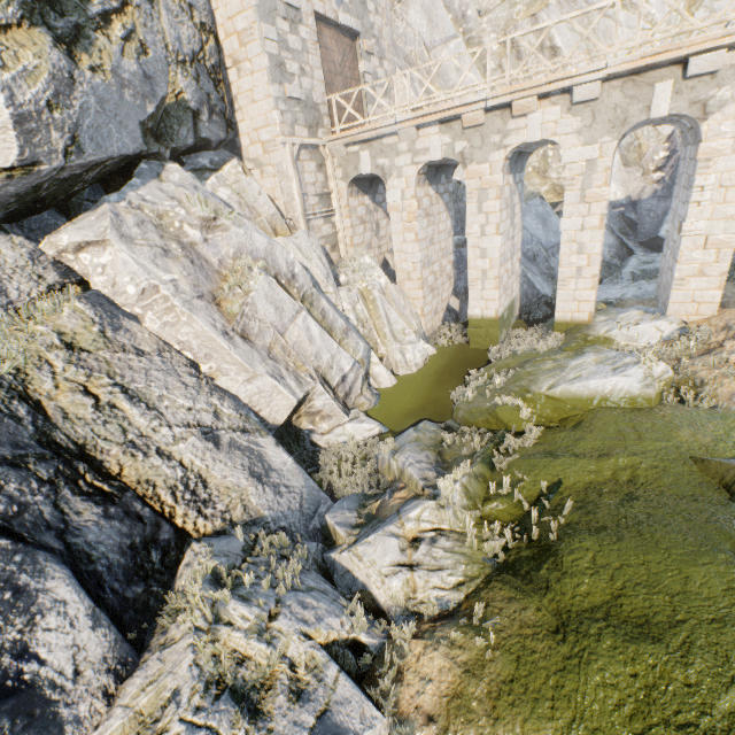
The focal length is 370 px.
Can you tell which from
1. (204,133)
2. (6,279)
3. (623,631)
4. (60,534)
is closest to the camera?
(623,631)

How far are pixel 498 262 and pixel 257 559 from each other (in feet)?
38.1

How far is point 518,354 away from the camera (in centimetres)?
1215

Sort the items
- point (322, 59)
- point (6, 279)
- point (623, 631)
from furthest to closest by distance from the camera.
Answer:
1. point (322, 59)
2. point (6, 279)
3. point (623, 631)

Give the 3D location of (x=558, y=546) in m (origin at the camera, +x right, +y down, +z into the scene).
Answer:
(3.00, 2.80, 5.76)

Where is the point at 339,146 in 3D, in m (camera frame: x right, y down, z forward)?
(-1.06, -8.32, 13.84)

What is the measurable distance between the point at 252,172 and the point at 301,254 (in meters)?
4.39

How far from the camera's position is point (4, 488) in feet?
15.8

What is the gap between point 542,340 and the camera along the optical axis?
39.2 feet

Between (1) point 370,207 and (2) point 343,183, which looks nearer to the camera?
(2) point 343,183

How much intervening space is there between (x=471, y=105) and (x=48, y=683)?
49.5 feet

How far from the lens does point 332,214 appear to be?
49.6ft

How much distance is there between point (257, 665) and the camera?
15.0ft

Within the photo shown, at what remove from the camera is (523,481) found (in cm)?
715

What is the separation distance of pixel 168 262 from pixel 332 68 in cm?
1156

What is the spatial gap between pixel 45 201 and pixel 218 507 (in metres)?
7.24

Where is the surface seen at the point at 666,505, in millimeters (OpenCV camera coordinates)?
(4795, 2218, 5891)

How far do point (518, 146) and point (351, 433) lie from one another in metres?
10.2

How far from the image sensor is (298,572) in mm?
5977

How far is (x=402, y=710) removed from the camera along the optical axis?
477cm

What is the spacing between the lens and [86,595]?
15.1ft

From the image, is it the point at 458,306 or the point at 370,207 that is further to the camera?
the point at 458,306

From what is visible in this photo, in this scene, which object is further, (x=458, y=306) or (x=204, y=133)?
(x=458, y=306)
